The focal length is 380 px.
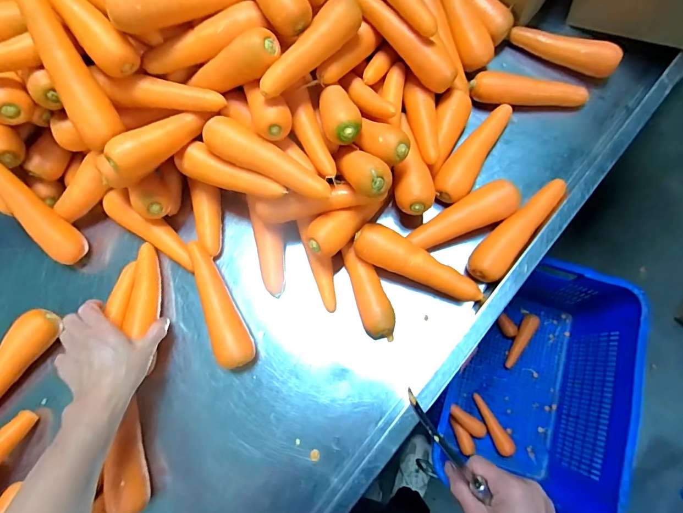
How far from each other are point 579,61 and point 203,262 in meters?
0.625

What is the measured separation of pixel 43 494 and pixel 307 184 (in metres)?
0.373

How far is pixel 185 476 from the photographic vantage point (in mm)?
472

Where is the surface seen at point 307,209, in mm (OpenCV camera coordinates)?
(-43, -58, 474)

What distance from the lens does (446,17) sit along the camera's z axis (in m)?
0.554

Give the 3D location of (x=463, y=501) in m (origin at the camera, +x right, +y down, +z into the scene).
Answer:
(0.117, 0.234, 0.365)

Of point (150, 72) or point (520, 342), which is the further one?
point (520, 342)

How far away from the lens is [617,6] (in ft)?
1.899

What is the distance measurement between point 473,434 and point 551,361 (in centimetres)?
34.4

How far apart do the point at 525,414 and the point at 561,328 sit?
294 mm

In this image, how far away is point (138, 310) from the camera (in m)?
0.500

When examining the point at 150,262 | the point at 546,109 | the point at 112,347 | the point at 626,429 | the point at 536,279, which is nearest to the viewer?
the point at 112,347

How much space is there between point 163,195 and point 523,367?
1.149 metres

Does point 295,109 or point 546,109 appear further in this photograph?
point 546,109

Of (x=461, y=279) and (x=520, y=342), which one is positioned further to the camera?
(x=520, y=342)

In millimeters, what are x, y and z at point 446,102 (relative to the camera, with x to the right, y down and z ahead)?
(149, -219, 544)

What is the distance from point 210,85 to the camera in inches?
18.57

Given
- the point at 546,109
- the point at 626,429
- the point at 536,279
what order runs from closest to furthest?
the point at 546,109, the point at 626,429, the point at 536,279

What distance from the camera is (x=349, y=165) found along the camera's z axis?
438 mm

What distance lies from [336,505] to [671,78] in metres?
0.715

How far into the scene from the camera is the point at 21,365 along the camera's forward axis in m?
0.497

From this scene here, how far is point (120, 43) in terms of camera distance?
43.9cm

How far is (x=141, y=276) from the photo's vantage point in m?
0.523
